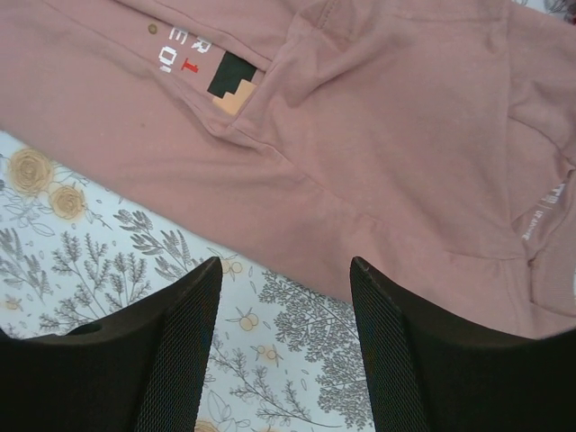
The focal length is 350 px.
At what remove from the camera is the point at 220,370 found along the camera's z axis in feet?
0.894

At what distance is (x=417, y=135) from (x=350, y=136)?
4.8 cm

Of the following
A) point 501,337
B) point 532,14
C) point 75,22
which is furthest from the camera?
point 75,22

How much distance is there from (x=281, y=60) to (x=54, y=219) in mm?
220

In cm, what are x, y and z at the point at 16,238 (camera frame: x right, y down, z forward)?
(-22.4, 1.5, 28.8)

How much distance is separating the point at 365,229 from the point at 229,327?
0.420 feet

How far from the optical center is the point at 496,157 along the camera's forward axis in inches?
9.96

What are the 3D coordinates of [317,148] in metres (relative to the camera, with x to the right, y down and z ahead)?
(0.022, -0.054, 0.265)

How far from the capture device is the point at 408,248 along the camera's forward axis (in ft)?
0.838

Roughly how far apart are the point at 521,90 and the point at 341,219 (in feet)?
0.521

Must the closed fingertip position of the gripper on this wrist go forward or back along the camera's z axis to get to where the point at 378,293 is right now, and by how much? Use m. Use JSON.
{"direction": "back", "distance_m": 0.046}

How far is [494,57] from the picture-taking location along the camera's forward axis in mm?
253

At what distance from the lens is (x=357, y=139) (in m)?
0.262

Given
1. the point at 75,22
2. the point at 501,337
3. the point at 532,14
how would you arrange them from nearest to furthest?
the point at 501,337 < the point at 532,14 < the point at 75,22

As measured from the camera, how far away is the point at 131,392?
6.6 cm

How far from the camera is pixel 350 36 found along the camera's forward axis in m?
0.261

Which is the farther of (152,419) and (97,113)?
(97,113)

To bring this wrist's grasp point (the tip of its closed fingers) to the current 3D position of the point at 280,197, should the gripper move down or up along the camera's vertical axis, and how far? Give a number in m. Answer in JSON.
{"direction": "up", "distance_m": 0.036}

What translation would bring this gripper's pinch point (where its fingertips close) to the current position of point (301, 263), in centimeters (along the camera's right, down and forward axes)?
(1.1, 1.3, 11.7)

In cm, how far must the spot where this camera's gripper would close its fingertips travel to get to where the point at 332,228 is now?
12.1

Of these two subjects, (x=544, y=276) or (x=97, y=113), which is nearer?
(x=544, y=276)

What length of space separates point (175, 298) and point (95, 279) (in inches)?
8.81

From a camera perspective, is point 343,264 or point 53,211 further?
point 53,211

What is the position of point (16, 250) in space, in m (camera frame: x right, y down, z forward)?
(-0.224, 0.025, 0.288)

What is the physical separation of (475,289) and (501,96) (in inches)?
5.50

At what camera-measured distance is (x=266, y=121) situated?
26.4 centimetres

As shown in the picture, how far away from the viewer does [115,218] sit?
280 millimetres
